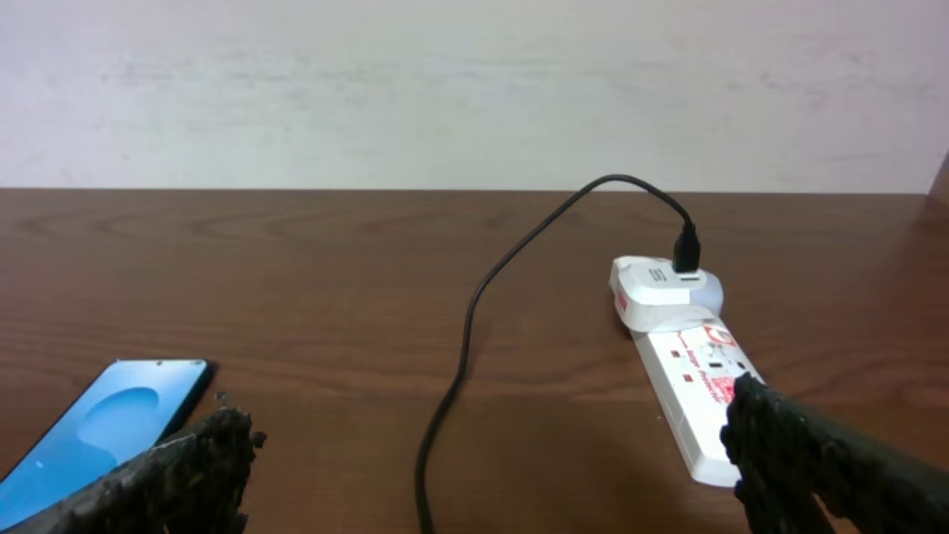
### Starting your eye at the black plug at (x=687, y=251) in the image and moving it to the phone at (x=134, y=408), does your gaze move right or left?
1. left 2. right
1. left

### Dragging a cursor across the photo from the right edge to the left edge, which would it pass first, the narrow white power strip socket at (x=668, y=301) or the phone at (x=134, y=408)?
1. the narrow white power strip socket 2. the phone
1. the narrow white power strip socket

